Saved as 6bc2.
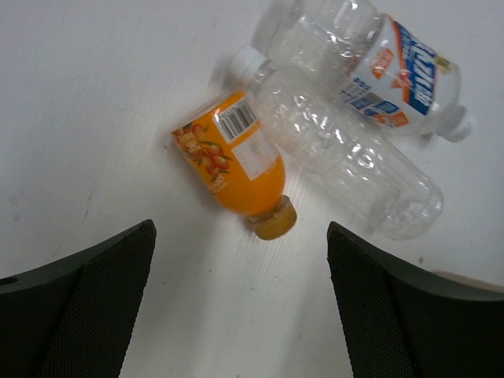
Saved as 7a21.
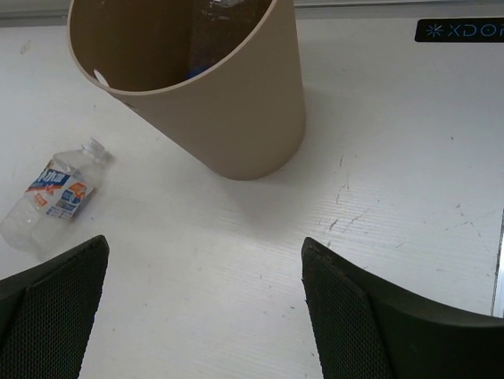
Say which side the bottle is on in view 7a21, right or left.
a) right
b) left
b) left
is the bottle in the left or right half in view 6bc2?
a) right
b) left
a) right
